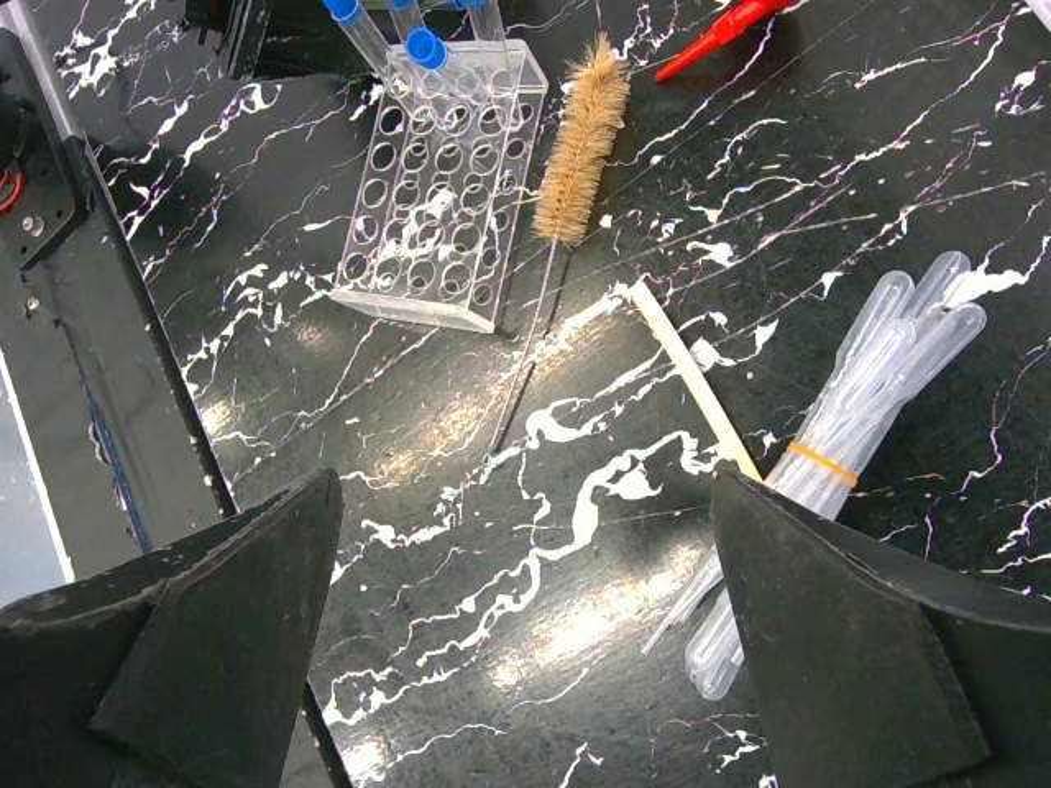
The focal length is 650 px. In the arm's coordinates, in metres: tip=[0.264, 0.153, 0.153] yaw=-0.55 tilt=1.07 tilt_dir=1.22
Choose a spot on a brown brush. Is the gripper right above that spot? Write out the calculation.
Brown brush: at (593, 119)
Going straight down, the gripper lands at: (637, 496)
Gap right in the picture ≈ -0.010 m
Gap up in the picture ≈ 0.170 m
Picture right, in the arm's axes = (cos(yaw), sin(yaw)) = (cos(-0.55), sin(-0.55)) = (0.853, -0.523)
Picture up, in the arm's axes = (-sin(yaw), cos(yaw)) = (0.523, 0.853)
Move = gap right · picture right + gap up · picture up = -0.010 · (0.853, -0.523) + 0.170 · (0.523, 0.853) = (0.080, 0.150) m
New position = tip + move = (0.264, 0.153) + (0.080, 0.150) = (0.344, 0.303) m
Length of the move = √(0.080² + 0.150²) = 0.170 m
Lined up (within 0.02 m)? 0.170 ≥ 0.02, so no
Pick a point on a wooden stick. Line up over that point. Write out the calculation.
Wooden stick: at (644, 299)
Going straight down, the gripper lands at: (637, 496)
Gap right in the picture ≈ 0.008 m
Gap up in the picture ≈ 0.085 m
Picture right, in the arm's axes = (cos(yaw), sin(yaw)) = (cos(-0.55), sin(-0.55)) = (0.853, -0.523)
Picture up, in the arm's axes = (-sin(yaw), cos(yaw)) = (0.523, 0.853)
Move = gap right · picture right + gap up · picture up = 0.008 · (0.853, -0.523) + 0.085 · (0.523, 0.853) = (0.051, 0.068) m
New position = tip + move = (0.264, 0.153) + (0.051, 0.068) = (0.315, 0.221) m
Length of the move = √(0.051² + 0.068²) = 0.085 m
Lined up before the move (within 0.02 m)? 0.085 ≥ 0.02, so no
